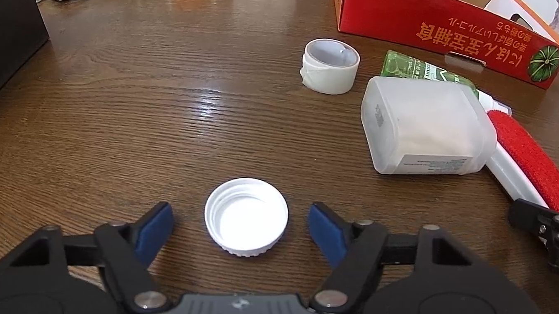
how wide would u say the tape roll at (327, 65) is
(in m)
approx. 0.043 meters

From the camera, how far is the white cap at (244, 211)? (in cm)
approx. 15.2 centimeters

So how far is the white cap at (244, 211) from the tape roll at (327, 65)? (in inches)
approx. 5.0 inches

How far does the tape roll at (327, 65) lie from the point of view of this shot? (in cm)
approx. 21.9 centimeters

